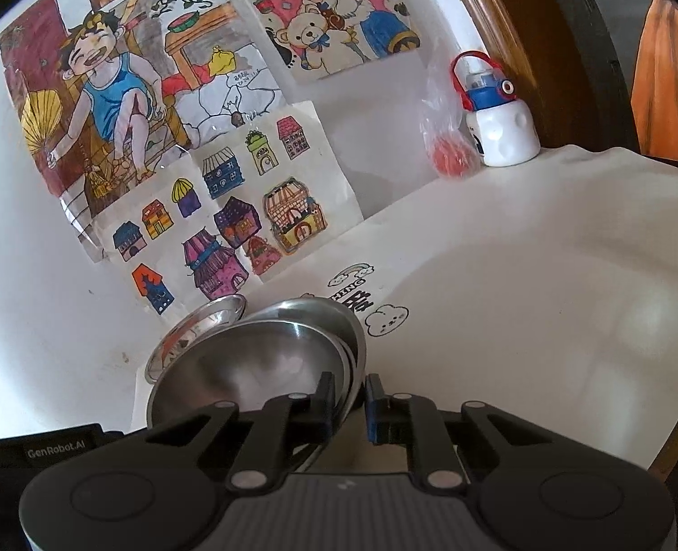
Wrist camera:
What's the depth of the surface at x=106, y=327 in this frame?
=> Roughly 43.4 cm
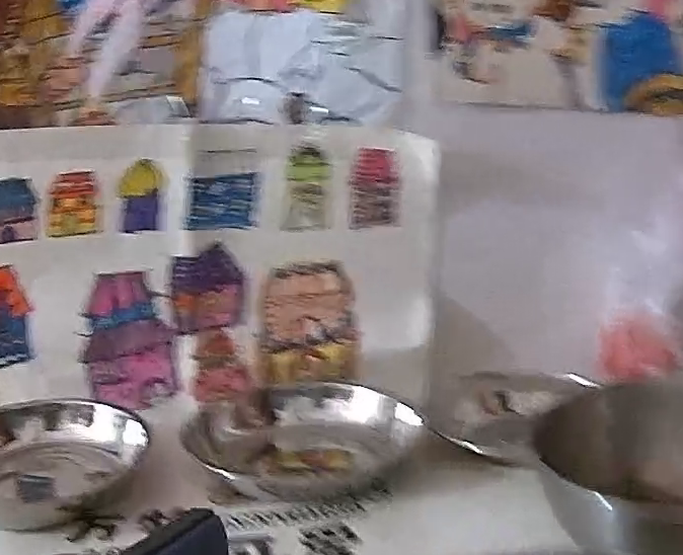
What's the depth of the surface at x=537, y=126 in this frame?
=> Roughly 59.6 cm
